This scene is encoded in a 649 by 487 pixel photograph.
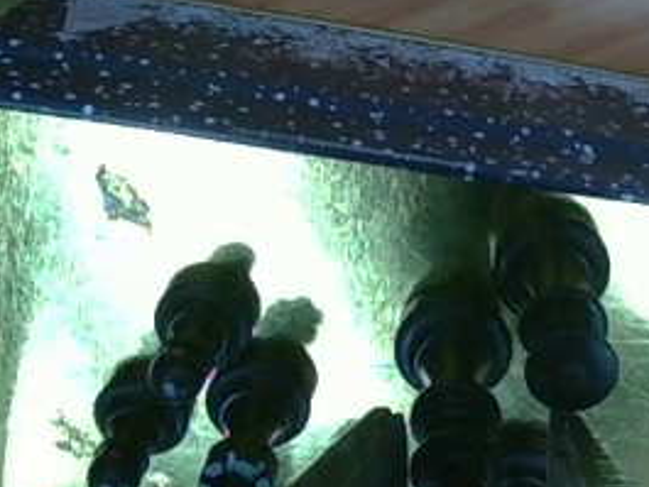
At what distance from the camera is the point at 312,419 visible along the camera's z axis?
189 millimetres

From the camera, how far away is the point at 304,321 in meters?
0.181

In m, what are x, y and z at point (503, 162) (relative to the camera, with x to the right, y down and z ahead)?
(0.020, -0.009, 0.113)

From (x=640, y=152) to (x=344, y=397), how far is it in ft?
0.274

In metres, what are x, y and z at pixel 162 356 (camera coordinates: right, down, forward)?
(-0.024, 0.018, 0.170)

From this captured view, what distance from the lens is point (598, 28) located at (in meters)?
0.158

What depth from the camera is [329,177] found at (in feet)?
0.553

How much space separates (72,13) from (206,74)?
1.18 inches

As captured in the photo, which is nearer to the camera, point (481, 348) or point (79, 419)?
point (481, 348)

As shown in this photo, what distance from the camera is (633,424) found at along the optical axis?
18.2 cm

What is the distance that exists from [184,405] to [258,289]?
0.081ft

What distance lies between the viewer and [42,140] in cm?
17.2

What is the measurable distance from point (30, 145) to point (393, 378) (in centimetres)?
6.9

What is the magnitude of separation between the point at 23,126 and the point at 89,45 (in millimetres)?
44

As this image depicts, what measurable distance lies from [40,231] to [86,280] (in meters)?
0.011

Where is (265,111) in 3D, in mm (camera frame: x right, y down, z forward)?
(-6, -14, 119)

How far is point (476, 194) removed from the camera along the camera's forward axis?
16.6cm

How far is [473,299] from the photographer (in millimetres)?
173

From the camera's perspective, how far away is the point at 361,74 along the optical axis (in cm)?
13.8
